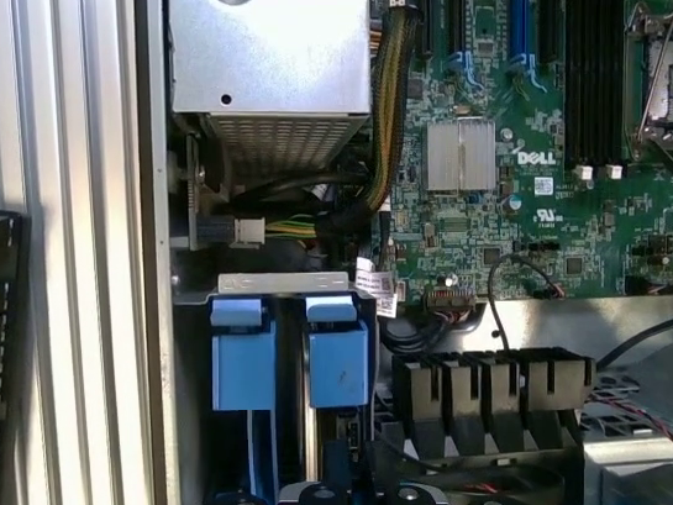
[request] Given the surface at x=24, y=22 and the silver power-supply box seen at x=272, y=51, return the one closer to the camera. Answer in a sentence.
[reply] Comparing the surface at x=24, y=22 with the silver power-supply box seen at x=272, y=51, the nearer to the camera is the silver power-supply box seen at x=272, y=51.
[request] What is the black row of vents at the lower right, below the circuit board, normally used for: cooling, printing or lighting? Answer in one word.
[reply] Cooling
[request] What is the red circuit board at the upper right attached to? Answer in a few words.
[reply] The circuit board is green, not red; it's attached inside a metal case.
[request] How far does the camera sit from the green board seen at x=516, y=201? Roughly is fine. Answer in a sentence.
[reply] Looking through the camera, the green board seen at x=516, y=201 is about 308 millimeters away.
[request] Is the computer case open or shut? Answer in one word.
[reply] Open
